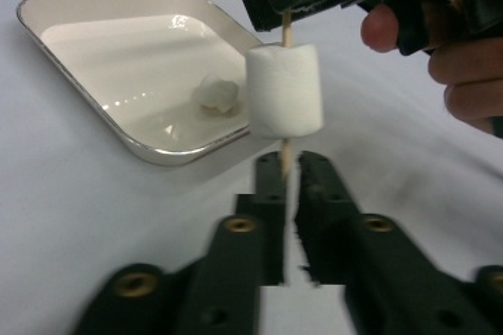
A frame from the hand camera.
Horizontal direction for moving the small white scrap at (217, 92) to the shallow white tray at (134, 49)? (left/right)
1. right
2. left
2
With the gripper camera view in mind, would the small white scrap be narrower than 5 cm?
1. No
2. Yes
2
